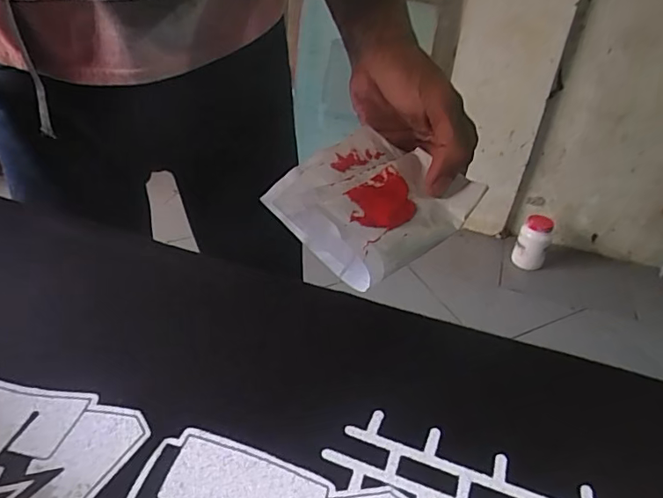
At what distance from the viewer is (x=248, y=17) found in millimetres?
506

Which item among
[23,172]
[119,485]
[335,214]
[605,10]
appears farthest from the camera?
[605,10]

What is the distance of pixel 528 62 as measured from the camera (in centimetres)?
144.5

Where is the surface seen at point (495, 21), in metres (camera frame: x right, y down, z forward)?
(0.460, -0.638, 1.434)

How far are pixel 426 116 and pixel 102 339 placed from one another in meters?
0.42

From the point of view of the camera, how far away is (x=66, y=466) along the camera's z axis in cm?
13.9

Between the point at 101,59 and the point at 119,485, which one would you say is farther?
the point at 101,59

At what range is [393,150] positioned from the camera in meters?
0.33

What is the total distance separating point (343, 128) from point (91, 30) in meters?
1.34

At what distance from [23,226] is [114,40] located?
0.23 metres

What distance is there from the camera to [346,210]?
28.9 cm

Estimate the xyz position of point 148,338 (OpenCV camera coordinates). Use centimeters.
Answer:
(-20.0, 9.8, 55.8)

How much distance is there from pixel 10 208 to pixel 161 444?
506 millimetres

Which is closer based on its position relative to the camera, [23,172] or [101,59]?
[101,59]

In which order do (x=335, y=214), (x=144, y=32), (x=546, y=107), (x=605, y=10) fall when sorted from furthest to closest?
(x=546, y=107) > (x=605, y=10) > (x=144, y=32) > (x=335, y=214)

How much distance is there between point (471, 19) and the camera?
4.763 ft

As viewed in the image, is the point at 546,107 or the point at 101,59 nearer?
the point at 101,59

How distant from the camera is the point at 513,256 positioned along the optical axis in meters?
1.65

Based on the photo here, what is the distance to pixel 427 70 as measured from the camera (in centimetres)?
30.7

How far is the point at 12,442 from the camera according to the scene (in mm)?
143

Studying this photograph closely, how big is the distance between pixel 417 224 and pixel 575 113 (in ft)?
4.67

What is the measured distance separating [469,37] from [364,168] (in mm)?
1329

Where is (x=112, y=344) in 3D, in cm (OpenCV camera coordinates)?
(-23.5, 10.3, 54.9)
